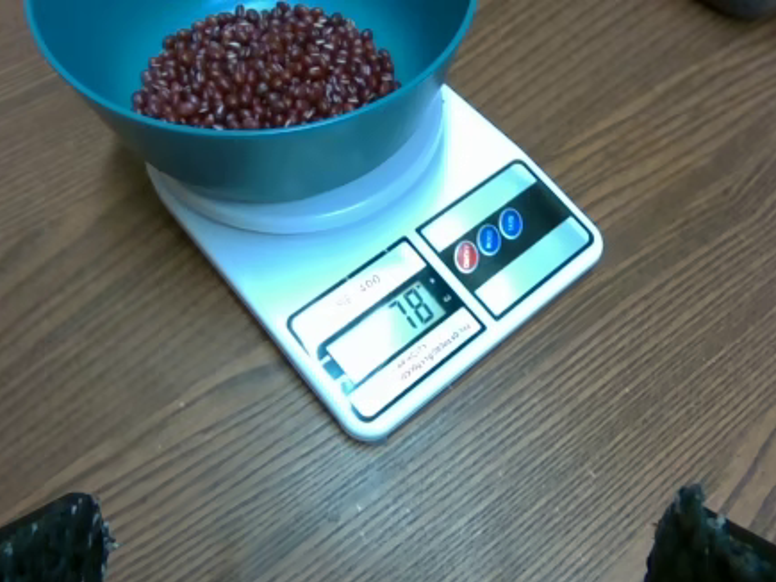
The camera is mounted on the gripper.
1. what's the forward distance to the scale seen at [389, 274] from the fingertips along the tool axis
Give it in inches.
6.6 in more.
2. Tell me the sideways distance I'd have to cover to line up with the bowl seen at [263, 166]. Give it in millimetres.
From here, 43 mm left.
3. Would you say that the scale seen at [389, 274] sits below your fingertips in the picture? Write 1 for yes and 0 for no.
0.
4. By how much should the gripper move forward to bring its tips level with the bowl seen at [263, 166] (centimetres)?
Around 13.3 cm to go.
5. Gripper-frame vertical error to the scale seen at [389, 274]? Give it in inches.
It's 0.8 in down in the gripper's frame.
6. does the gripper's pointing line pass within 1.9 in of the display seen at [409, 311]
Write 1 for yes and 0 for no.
1
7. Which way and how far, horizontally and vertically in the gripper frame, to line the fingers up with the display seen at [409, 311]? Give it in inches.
You'd move 0.4 in right and 1.3 in down.
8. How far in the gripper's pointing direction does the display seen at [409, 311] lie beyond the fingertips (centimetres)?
15.6 cm in the pointing direction.
